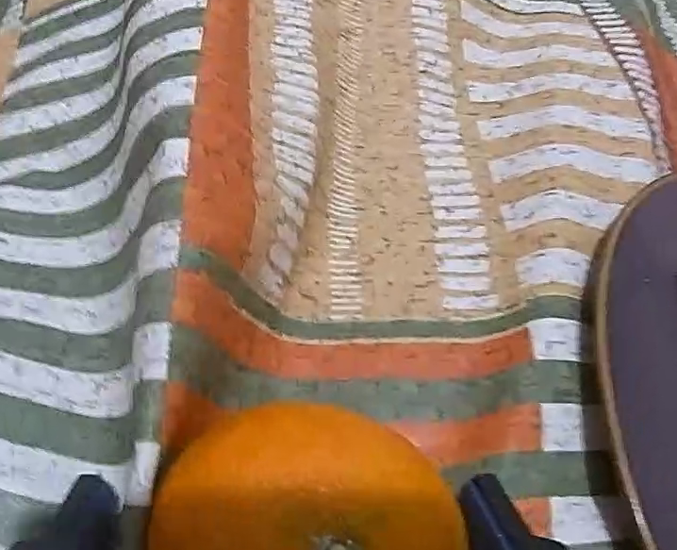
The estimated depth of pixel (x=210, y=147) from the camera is 13.6 centimetres.
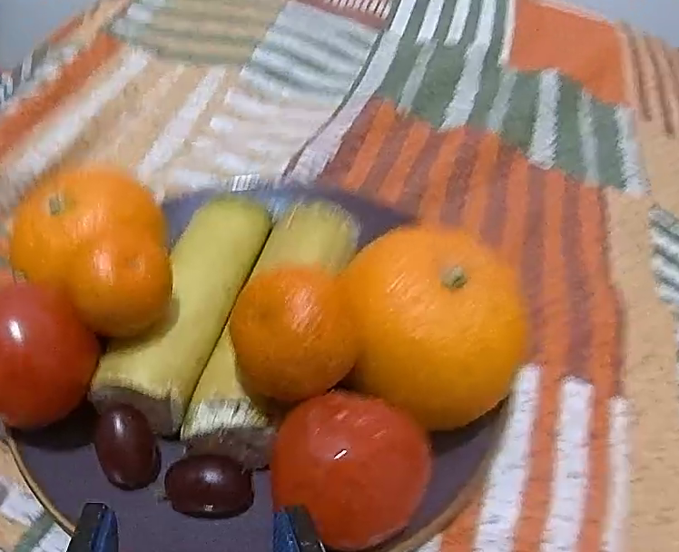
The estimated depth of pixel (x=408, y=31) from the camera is 44.9 centimetres.
